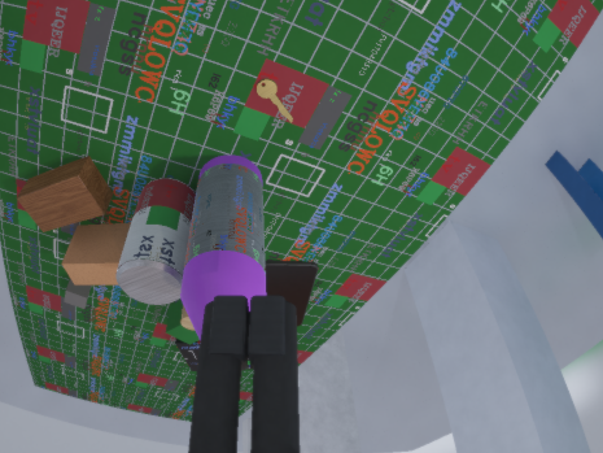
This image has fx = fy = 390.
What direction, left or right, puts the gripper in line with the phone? right
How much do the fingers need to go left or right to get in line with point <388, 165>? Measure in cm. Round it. right by 13
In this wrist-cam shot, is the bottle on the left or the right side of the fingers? left
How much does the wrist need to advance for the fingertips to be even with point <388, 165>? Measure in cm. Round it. 27
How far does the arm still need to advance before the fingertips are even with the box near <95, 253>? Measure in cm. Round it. 20
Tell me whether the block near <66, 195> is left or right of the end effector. left
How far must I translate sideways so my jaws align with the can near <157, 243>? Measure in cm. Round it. left by 10
